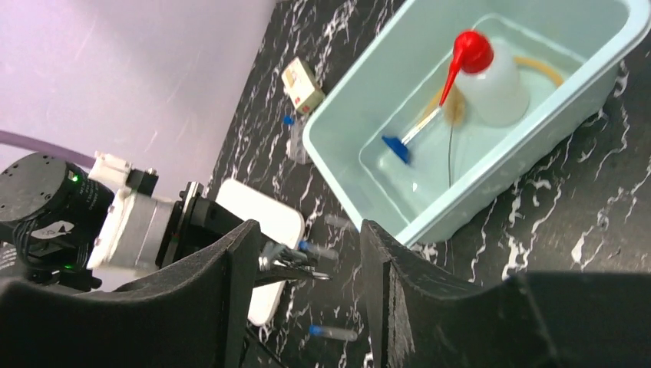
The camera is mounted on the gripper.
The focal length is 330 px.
Q1. If the goal is to move the gripper toward the red-nozzled wash bottle, is the correct sideways direction left or right?
A1. Right.

Q2. Which way must the red-nozzled wash bottle move to reach the small blue cap @ (395,146), left or right?
A2. Left.

Q3. Which direction in the image, down or up, should the small blue cap @ (395,146) be moved toward the red-nozzled wash bottle?
A3. Up.

Q4. gripper goes 10 centimetres forward, fingertips short of the small blue cap @ (395,146)? Yes or no?
A4. Yes.

